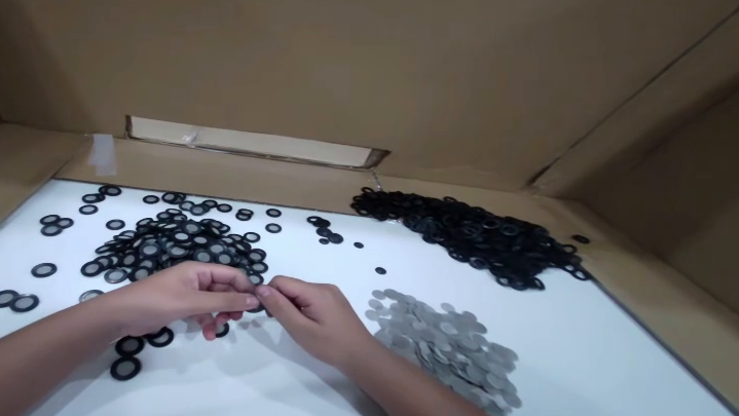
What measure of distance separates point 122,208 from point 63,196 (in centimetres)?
8.9

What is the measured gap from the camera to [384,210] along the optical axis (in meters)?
0.588

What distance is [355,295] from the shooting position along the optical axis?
40.1cm

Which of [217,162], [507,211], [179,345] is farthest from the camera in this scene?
[507,211]

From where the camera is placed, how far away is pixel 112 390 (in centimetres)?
20.2

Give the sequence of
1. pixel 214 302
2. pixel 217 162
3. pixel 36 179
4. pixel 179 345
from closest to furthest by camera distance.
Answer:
pixel 214 302
pixel 179 345
pixel 36 179
pixel 217 162

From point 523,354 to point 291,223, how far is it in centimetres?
33.2

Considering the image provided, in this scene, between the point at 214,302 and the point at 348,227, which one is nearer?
the point at 214,302

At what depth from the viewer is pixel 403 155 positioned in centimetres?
68.6

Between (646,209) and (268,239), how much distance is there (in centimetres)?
75.7

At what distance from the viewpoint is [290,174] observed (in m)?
0.593

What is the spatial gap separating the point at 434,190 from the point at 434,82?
0.253 m

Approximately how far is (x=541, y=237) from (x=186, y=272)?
0.551 m

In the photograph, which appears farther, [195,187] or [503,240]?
[503,240]

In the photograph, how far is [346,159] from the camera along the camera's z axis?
714mm

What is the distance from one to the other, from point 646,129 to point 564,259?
367mm

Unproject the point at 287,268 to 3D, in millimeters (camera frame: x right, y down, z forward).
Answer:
(-99, 100, 394)

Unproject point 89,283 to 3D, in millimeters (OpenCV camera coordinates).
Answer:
(-289, 107, 267)

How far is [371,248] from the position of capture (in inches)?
19.46

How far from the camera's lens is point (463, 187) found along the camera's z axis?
2.508 feet

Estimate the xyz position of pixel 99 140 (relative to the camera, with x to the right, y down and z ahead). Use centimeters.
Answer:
(-46.2, -16.6, 46.3)

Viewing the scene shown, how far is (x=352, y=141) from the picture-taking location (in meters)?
0.632

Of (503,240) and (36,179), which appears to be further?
(503,240)
